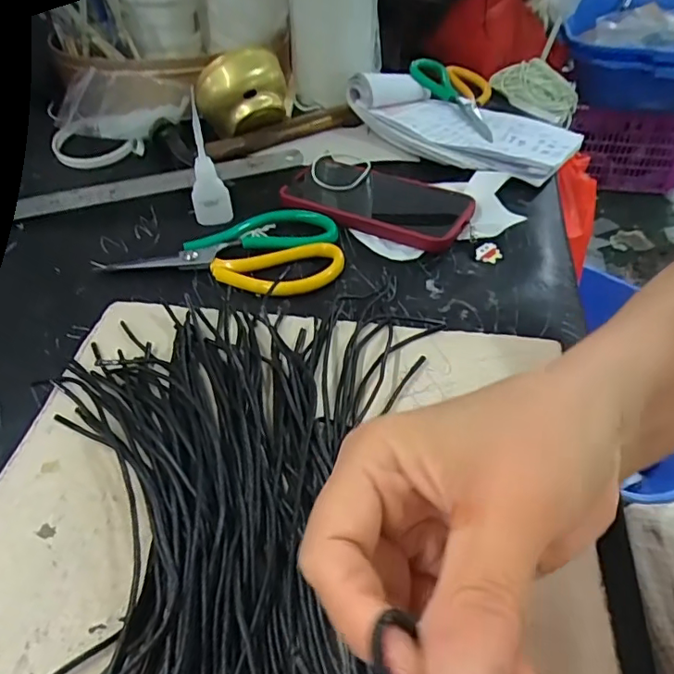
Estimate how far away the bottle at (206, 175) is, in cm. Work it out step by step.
Edge pixels: (192, 87), (223, 224)
Actual span ≈ 11.5 cm
Span in the image = √((223 − 192)² + (224 − 87)²) = 140 px
Focal length ≈ 550 px
Distance from the camera = focal length × actual span / span in the image = 550 × 11.5 / 140 = 45.2 cm
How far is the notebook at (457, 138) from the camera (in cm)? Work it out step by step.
Edge pixels: (347, 89), (564, 164)
Actual span ≈ 23.8 cm
Span in the image = √((564 − 347)² + (164 − 89)²) = 230 px
Distance from the camera = focal length × actual span / span in the image = 550 × 23.8 / 230 = 56.9 cm
